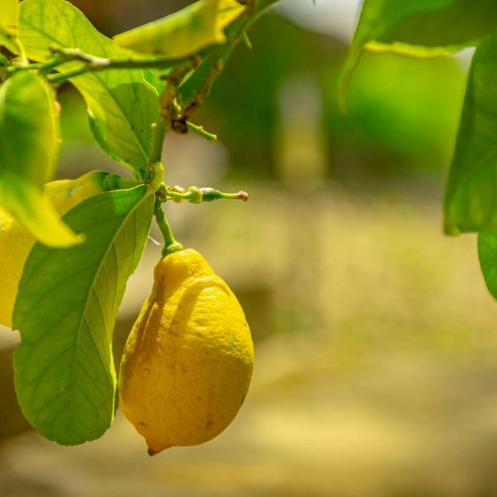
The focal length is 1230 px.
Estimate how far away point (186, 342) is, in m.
0.526
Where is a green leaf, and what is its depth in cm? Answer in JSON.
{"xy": [78, 317], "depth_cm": 51.6}
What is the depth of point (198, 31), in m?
0.435
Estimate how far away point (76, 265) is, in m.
0.513
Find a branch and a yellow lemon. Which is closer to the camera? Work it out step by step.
Branch: pixel (105, 63), depth ≈ 45.7 cm
Yellow lemon: pixel (186, 357), depth ≈ 52.2 cm
Compare the depths: 45.7 < 52.2
Closer to the camera: branch
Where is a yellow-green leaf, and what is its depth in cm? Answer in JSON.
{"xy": [98, 88], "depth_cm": 54.2}
